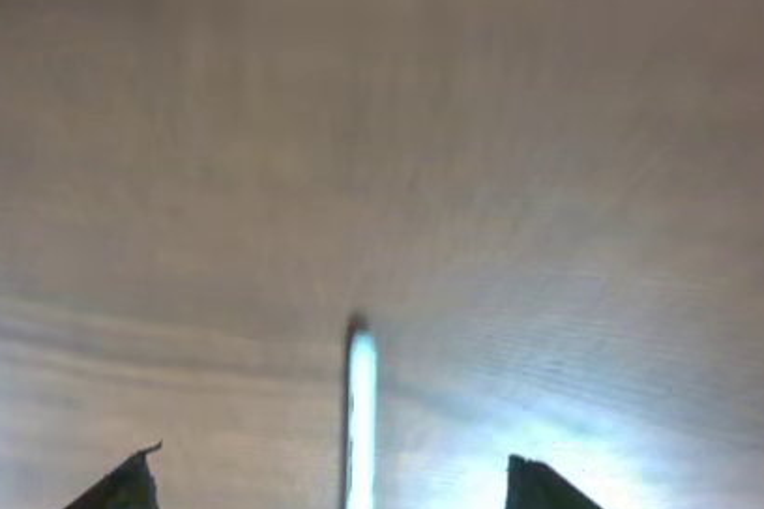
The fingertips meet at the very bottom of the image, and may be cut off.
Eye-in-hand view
How much left-right adjustment before the fingers are lined up with the white pen located at (362,347) in m? Answer: 0.009 m right
what's the forward distance to the white pen located at (362,347) from the fingertips along the approach axis
(Unit: m) Answer: 0.135 m
